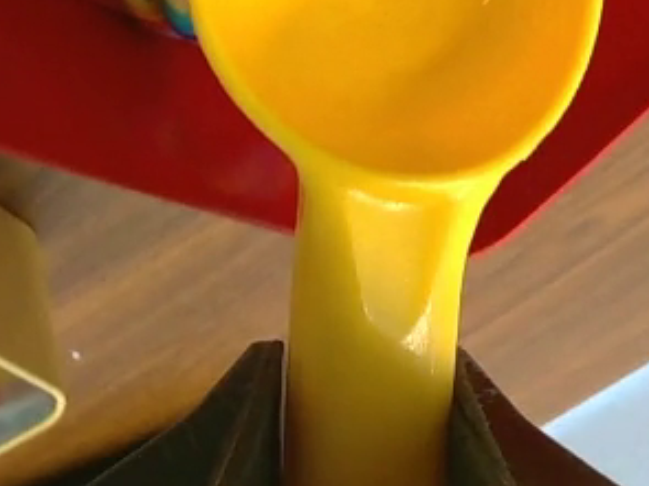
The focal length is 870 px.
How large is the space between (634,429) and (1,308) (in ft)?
1.155

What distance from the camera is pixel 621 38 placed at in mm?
183

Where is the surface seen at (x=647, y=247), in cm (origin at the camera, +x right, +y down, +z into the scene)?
(13.1, 0.2, 34.5)

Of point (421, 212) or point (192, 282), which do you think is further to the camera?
point (192, 282)

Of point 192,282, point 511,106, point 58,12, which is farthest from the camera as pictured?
point 192,282

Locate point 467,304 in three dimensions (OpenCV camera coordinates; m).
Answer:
(0.055, 0.024, 0.330)

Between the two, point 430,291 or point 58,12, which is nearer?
point 430,291

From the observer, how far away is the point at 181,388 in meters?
0.310

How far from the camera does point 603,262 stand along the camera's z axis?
0.341 meters

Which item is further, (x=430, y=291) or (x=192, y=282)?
(x=192, y=282)

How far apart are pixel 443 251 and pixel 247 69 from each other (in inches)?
1.26

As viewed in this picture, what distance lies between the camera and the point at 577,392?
17.30 inches

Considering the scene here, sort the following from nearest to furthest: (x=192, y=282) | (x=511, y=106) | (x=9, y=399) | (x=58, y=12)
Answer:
1. (x=511, y=106)
2. (x=58, y=12)
3. (x=9, y=399)
4. (x=192, y=282)

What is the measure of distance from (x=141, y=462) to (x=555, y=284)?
0.272m

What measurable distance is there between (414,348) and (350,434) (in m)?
0.014

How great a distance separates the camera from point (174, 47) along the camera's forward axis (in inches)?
7.45

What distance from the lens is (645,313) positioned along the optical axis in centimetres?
39.3

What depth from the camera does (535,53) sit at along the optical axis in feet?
0.338

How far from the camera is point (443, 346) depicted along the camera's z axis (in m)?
0.111

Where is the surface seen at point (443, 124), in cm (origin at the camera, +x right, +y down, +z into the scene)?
(1.4, -1.4, 10.4)

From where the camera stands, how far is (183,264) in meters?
0.257

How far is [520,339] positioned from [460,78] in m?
0.280
